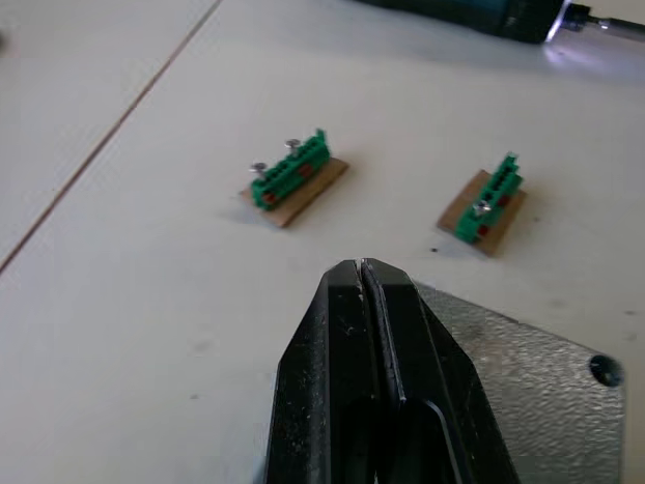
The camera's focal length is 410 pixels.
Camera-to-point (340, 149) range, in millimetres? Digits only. 221
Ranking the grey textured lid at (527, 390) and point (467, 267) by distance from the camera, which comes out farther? point (467, 267)
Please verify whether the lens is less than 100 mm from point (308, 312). Yes.
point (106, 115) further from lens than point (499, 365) Yes.
